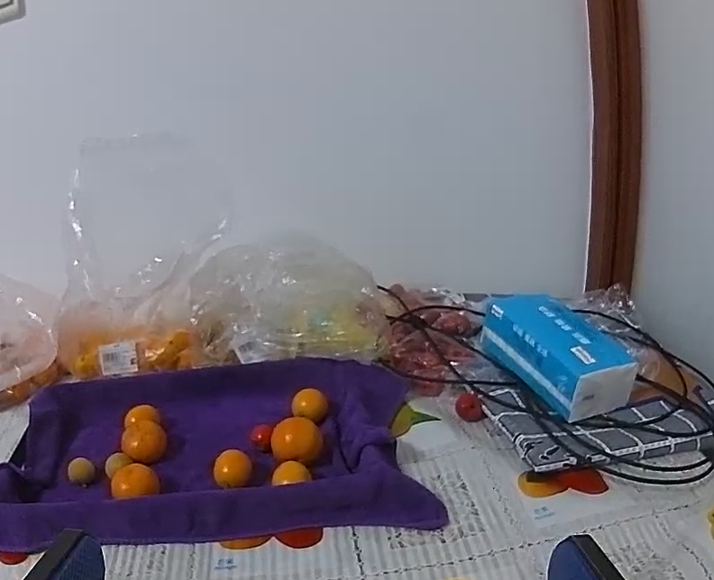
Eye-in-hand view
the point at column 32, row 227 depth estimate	65.8 centimetres
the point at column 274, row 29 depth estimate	62.8 centimetres
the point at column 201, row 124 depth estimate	65.5 centimetres
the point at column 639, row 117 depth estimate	65.4 centimetres
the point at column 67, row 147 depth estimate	63.4 centimetres
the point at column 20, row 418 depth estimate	54.0 centimetres
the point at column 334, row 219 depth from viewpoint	72.1 centimetres
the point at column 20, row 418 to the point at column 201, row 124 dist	41.5 centimetres
